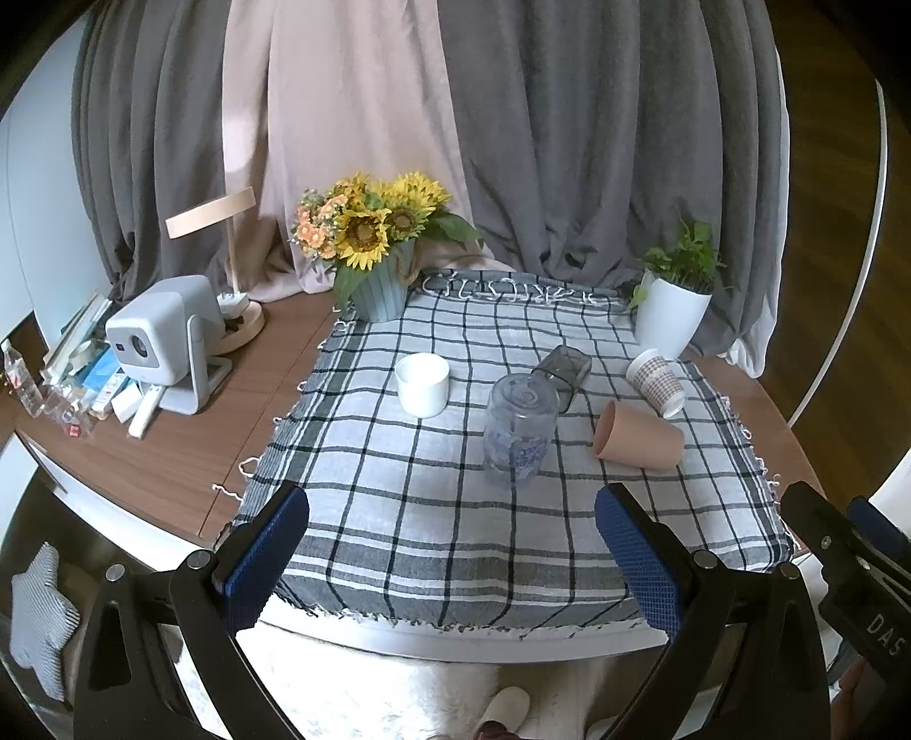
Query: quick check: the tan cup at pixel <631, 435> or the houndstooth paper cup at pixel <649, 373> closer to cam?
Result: tan cup
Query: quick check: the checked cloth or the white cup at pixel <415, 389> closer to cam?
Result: checked cloth
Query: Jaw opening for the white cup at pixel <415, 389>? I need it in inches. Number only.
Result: 2.5
